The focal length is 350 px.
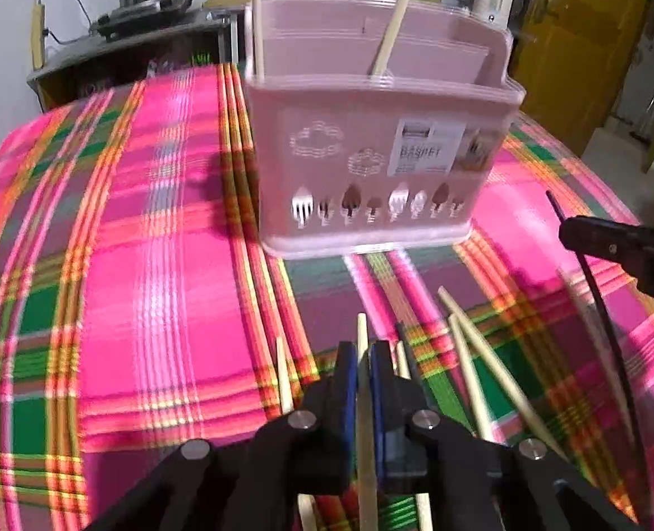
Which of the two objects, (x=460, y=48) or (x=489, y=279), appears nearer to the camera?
(x=460, y=48)

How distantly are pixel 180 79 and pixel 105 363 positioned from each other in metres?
0.420

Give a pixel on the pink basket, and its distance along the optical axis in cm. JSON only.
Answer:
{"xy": [383, 129], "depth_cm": 15.7}

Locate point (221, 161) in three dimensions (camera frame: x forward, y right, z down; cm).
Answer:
(27.7, -9.2, -8.8)

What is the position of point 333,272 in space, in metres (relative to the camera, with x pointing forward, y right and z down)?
(0.206, 0.004, 0.004)

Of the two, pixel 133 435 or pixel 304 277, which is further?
pixel 304 277

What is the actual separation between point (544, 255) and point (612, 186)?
7.364 ft

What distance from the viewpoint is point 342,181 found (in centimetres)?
18.0

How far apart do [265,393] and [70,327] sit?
0.437 ft

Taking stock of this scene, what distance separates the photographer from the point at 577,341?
0.176 metres

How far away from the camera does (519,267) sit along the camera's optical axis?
21.3cm

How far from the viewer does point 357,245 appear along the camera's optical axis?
21.6cm

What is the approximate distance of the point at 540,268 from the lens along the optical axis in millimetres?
214

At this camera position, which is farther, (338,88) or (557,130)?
(557,130)

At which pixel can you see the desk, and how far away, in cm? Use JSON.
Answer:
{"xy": [114, 269], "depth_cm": 20.0}

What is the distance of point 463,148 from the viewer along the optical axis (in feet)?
0.560

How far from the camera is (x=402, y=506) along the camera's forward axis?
4.89 inches

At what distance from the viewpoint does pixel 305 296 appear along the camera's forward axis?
0.194 meters

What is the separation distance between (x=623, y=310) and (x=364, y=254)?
208mm

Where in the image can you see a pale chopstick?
(367, 466)
